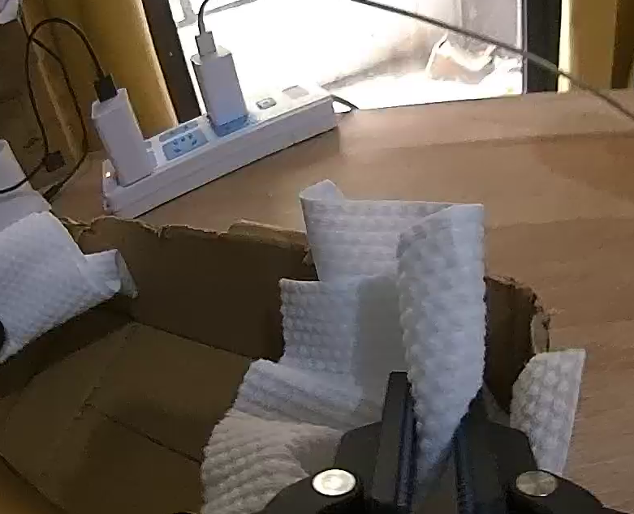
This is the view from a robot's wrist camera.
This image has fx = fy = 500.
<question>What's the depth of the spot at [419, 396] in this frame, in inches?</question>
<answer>4.0 in</answer>
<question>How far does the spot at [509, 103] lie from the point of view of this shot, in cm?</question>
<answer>35.9 cm</answer>
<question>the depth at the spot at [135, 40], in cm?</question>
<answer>49.0 cm</answer>
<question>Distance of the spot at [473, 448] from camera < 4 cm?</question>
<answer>no</answer>
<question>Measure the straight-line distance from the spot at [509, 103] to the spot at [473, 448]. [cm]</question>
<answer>33.8 cm</answer>
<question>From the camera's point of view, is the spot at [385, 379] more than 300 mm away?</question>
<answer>no</answer>
